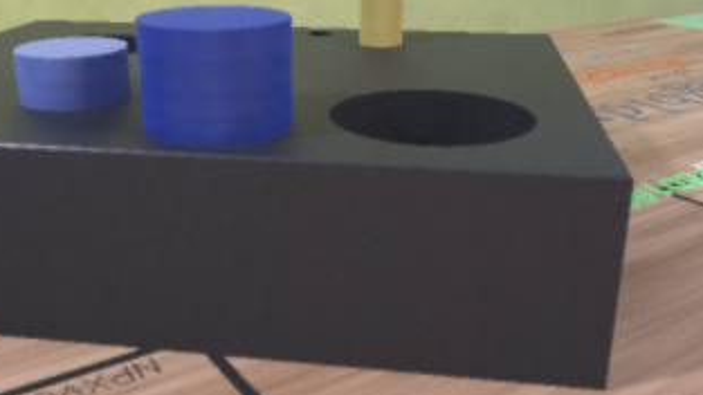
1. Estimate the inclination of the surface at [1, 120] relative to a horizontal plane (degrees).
0
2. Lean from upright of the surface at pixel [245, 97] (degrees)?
0
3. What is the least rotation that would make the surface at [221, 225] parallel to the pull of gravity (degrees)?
0
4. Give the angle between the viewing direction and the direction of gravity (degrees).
68
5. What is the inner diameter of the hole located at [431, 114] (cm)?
5.3
